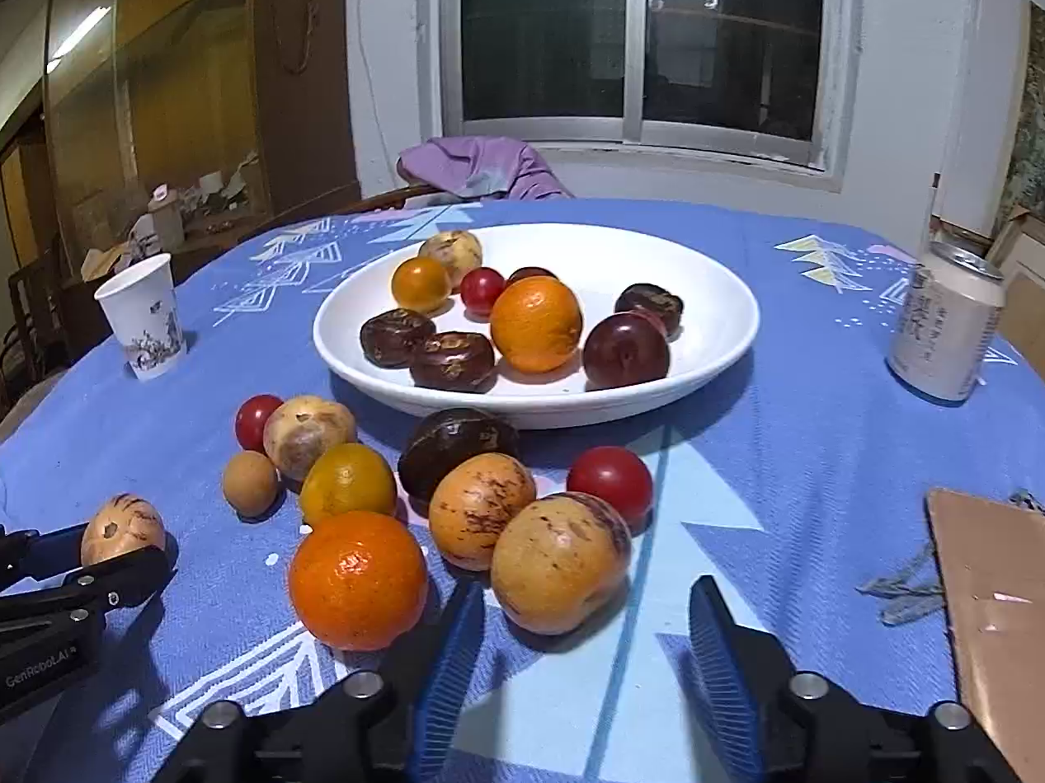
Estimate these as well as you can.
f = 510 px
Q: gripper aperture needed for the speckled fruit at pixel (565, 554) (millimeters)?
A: 42 mm or so.
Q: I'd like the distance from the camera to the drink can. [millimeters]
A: 223 mm, roughly.
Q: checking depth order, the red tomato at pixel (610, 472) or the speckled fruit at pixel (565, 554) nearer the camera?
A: The speckled fruit is closer.
